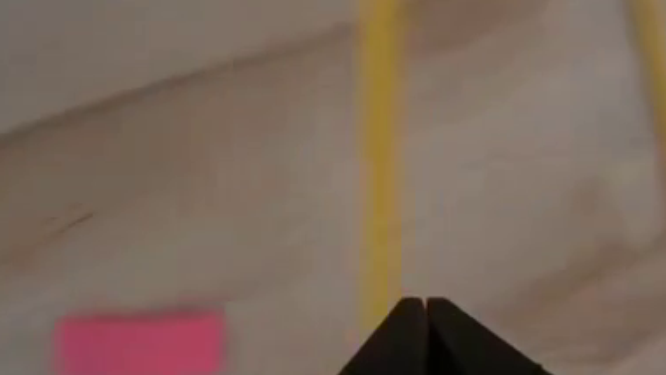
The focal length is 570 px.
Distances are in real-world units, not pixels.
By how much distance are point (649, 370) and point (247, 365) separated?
205 mm

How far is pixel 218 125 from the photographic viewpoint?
0.617 feet

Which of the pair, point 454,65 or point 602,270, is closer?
point 454,65

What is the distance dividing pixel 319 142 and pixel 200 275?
0.06 metres

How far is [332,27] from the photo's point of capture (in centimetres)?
19.7

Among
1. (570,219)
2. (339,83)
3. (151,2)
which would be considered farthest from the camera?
(570,219)

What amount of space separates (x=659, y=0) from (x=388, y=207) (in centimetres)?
15.7

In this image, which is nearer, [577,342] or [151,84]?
[151,84]

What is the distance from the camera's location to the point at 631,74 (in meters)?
0.24

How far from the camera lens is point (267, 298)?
0.655ft

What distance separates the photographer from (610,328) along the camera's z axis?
25.7 cm

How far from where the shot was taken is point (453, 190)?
0.721ft

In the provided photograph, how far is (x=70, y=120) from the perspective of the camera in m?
0.17

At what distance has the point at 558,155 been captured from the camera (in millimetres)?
235

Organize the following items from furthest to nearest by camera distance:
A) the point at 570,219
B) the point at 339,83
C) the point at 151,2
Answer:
1. the point at 570,219
2. the point at 339,83
3. the point at 151,2

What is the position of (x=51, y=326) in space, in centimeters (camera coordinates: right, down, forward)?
(-8.6, 4.3, 17.8)

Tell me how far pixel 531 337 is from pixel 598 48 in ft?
0.42

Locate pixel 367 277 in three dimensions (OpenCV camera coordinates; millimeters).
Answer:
(13, 34, 211)

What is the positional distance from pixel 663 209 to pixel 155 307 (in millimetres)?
230

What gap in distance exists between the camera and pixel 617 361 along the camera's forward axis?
0.26 meters

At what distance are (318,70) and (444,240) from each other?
81mm

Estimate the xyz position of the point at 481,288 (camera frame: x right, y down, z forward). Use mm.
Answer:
(62, 42, 229)

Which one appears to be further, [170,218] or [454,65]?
[454,65]
